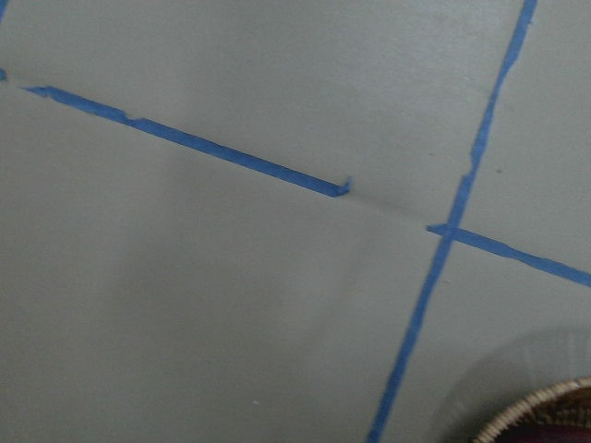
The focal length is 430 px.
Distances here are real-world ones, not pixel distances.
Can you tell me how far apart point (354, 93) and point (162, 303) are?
8.68 inches

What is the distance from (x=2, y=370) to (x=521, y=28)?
485mm

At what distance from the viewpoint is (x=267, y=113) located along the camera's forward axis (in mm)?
333

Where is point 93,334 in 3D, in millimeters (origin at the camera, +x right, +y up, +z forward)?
(-156, -88, 329)

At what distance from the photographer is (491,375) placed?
327 mm

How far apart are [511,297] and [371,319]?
0.109 metres

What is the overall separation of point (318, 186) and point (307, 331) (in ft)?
0.369

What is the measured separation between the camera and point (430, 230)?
0.331m

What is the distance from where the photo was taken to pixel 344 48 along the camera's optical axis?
1.098 feet

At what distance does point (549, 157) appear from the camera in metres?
0.332

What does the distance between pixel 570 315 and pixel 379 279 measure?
15.0cm

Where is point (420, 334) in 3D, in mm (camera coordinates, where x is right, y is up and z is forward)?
(95, -88, 329)

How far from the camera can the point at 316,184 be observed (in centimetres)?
33.2

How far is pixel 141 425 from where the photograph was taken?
32.7 cm

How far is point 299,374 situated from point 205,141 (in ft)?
0.637

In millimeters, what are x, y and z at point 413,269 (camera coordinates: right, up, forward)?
(90, -39, 330)

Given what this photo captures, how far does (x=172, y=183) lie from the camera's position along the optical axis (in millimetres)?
332

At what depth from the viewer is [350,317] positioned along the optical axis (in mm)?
329
